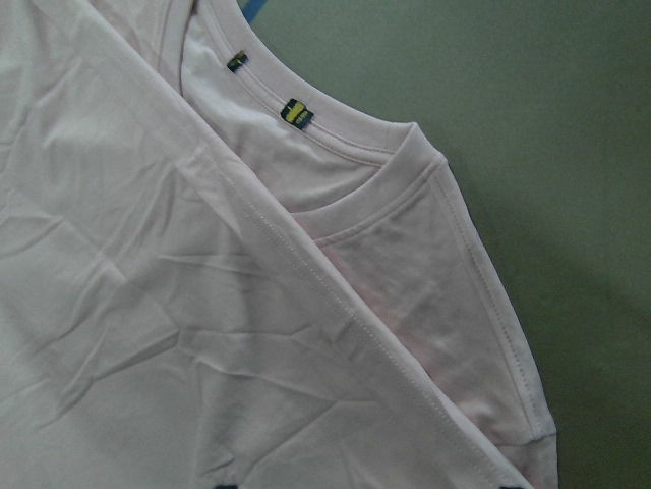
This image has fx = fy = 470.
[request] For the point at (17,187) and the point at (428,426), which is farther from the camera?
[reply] The point at (17,187)
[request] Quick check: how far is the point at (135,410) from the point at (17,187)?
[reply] 175 mm
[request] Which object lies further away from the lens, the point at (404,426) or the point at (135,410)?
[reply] The point at (135,410)
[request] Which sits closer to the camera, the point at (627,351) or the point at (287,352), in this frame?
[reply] The point at (627,351)
